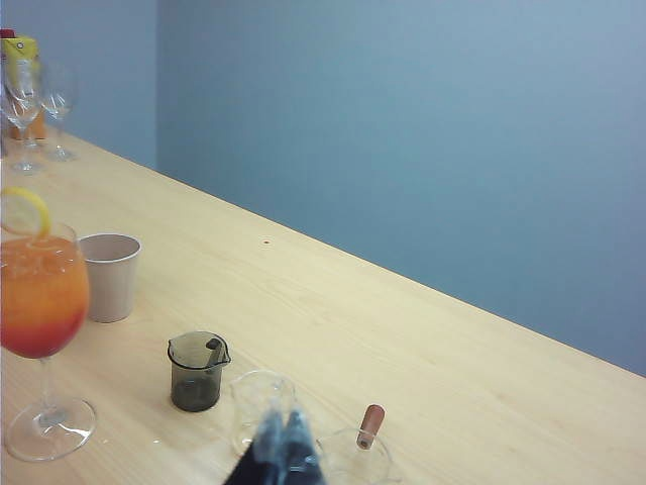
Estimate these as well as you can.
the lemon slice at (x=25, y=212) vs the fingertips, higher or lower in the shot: Higher.
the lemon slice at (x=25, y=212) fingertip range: 352 millimeters.
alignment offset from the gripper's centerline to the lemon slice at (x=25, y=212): Left: 232 millimeters and down: 87 millimeters.
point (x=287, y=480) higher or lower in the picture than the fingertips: Lower.
